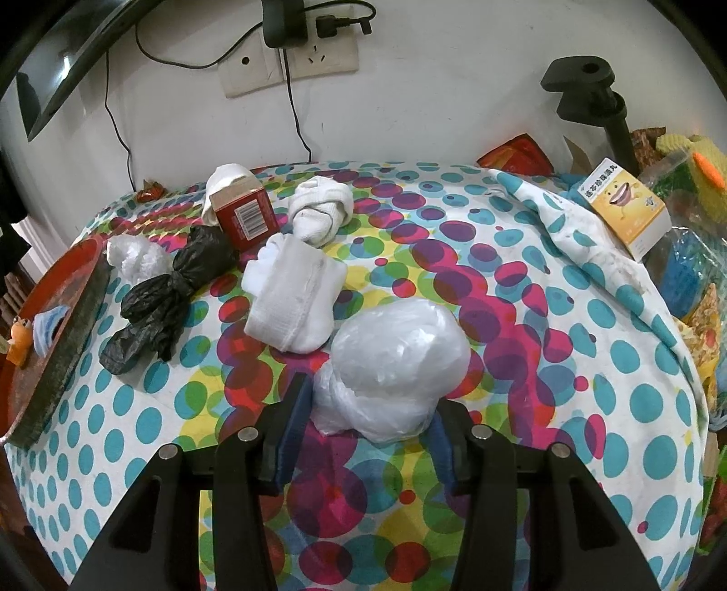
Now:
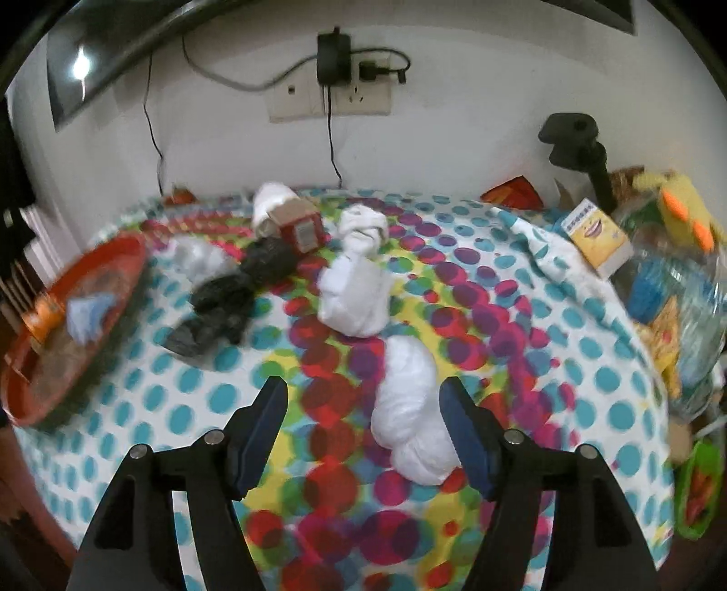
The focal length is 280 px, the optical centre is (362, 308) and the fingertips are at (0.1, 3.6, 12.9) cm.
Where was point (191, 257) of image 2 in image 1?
[126, 259]
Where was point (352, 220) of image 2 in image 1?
[303, 194]
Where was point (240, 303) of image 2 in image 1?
[174, 308]
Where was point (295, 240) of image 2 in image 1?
[237, 226]
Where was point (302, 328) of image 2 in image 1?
[234, 338]
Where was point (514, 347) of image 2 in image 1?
[521, 363]
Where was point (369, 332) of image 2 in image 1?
[304, 347]
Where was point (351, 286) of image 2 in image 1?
[272, 286]
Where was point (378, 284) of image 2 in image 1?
[312, 280]
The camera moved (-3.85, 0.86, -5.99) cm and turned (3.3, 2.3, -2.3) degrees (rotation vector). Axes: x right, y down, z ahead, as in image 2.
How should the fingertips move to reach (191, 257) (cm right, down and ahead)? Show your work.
Match in image 1: (126, 259)
Lens distortion: too large to triangulate
Estimated depth ≈ 21.7 cm
Right of the camera ≈ -15.6 cm
Down from the camera ≈ -4.6 cm
Offset = (right, down, depth) − fingertips = (-15.6, -4.6, 21.7) − (0.1, 3.6, 12.9) = (-15.7, -8.2, 8.8) cm
Between the fingers? no
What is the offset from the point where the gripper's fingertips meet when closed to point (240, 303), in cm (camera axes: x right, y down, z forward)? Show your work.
Match in image 1: (174, 308)
Lens distortion: too large to triangulate
Estimated depth ≈ 21.1 cm
Right of the camera ≈ -9.8 cm
Down from the camera ≈ -0.4 cm
Offset = (right, down, depth) − fingertips = (-9.8, -0.4, 21.1) − (0.1, 3.6, 12.9) = (-9.9, -4.0, 8.2) cm
Between the fingers? no
